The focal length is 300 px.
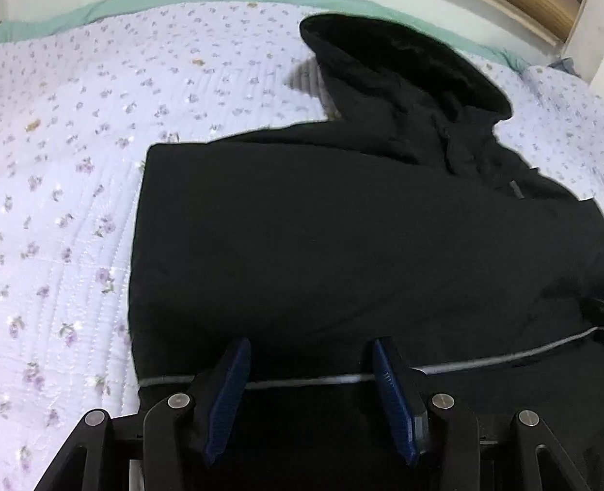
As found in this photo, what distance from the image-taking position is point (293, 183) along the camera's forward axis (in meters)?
0.16

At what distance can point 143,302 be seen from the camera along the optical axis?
11.7 centimetres

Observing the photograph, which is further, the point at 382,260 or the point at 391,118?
the point at 391,118

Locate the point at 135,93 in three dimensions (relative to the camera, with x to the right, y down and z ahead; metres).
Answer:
(-0.188, -0.173, 0.263)

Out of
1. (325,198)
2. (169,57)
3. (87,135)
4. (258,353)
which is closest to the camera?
(258,353)

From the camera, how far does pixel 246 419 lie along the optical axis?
10.2cm

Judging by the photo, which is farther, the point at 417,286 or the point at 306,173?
the point at 306,173

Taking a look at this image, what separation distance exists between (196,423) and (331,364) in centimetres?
6.5

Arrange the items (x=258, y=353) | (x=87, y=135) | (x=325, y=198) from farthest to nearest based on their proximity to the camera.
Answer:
1. (x=87, y=135)
2. (x=325, y=198)
3. (x=258, y=353)

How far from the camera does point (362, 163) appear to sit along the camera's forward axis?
174 mm

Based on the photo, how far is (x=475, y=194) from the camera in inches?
6.84

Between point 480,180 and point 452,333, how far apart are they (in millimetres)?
188

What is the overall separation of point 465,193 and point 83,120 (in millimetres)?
356

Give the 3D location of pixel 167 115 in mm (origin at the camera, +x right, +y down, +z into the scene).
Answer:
(-129, -125, 243)

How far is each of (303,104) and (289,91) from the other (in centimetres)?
3.4

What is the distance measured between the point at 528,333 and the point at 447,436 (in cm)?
12.3

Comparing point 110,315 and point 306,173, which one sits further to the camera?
point 306,173

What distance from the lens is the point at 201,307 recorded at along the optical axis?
119 mm

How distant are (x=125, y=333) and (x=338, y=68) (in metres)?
0.31

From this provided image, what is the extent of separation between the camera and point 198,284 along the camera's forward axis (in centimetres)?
12.3

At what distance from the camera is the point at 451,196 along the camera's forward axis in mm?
168

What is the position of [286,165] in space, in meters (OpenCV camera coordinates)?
(-0.009, -0.047, 0.168)

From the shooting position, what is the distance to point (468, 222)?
0.518ft
